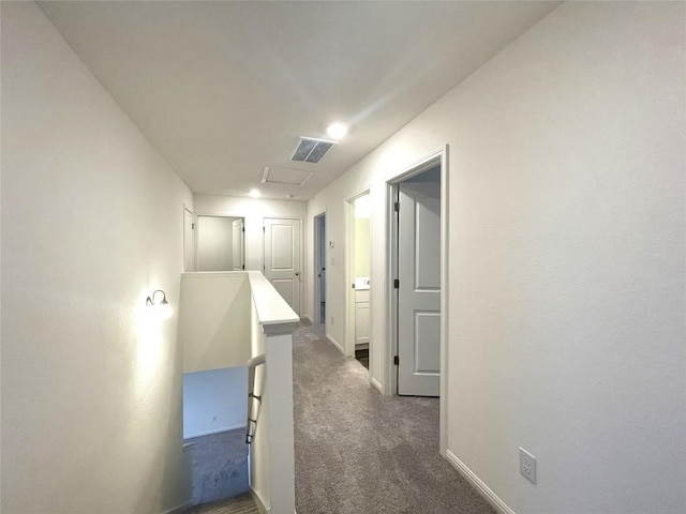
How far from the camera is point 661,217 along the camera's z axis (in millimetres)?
892

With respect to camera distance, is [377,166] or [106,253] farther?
[377,166]

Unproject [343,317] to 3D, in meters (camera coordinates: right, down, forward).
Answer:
(0.01, 0.83, 3.78)

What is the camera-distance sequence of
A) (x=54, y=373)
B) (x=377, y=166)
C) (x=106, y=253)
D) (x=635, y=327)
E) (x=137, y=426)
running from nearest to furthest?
(x=635, y=327)
(x=54, y=373)
(x=106, y=253)
(x=137, y=426)
(x=377, y=166)

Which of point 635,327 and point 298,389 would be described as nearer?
point 635,327

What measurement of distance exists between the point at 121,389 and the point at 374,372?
6.87ft

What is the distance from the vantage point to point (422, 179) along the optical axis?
2.68 metres

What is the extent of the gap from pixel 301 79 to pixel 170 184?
2.53 metres

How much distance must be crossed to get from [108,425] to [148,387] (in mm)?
790

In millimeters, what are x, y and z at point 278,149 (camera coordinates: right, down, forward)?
(-661, -1098, 2795)

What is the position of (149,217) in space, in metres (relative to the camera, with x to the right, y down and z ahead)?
(-1.72, -0.35, 2.44)

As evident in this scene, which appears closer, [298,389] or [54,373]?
[54,373]

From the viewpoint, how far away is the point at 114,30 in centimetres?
122

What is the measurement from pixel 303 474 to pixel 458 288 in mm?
1547

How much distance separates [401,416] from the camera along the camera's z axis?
234cm

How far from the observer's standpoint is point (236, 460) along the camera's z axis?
4.23 m

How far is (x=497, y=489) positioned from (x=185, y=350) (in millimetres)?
3710

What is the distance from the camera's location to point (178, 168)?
348 centimetres

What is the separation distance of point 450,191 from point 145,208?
2446 mm

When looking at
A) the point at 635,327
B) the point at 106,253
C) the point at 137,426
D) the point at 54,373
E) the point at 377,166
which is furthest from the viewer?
the point at 377,166

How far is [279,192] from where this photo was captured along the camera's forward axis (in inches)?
193

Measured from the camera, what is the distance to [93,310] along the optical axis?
57.6 inches

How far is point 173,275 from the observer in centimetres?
329
